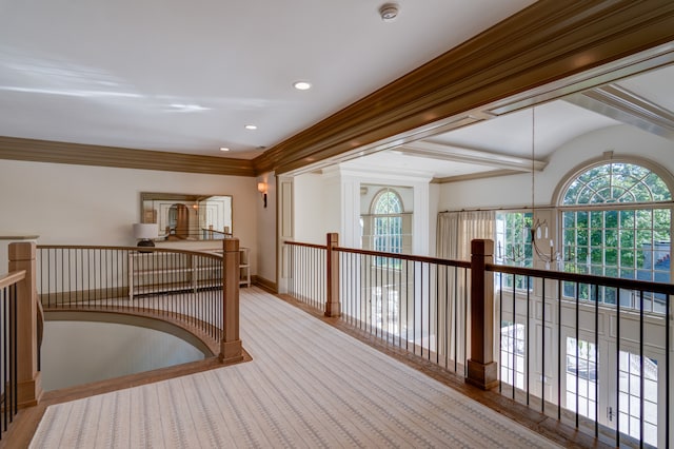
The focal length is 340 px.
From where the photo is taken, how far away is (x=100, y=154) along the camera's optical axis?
539cm

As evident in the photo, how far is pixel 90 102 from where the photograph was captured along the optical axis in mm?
3463

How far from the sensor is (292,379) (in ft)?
9.04

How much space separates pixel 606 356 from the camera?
5.43 meters

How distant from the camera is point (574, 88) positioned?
2.07 meters

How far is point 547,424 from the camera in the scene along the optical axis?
210 centimetres

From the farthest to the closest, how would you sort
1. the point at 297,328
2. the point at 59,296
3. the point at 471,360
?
the point at 59,296 → the point at 297,328 → the point at 471,360

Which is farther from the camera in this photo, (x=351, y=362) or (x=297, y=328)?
(x=297, y=328)

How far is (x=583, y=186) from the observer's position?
586 cm

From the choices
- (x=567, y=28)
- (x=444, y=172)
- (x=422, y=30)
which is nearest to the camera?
(x=567, y=28)

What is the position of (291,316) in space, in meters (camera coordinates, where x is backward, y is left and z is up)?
(-4.45, 0.60, -1.22)

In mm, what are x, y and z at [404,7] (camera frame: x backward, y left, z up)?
(-2002, -403, 1283)

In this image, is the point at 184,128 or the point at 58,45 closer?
the point at 58,45

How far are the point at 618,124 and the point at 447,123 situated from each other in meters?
4.31

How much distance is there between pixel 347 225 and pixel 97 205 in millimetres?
4191

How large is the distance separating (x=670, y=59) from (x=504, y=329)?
651cm

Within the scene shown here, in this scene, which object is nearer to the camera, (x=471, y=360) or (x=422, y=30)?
(x=422, y=30)

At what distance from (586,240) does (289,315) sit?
5.25 meters

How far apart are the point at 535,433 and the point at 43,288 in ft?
21.1

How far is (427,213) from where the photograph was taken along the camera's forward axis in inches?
305

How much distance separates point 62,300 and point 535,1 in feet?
21.6

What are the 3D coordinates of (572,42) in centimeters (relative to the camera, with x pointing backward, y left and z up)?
(-187, -130, 100)

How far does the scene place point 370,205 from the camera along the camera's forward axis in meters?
7.71
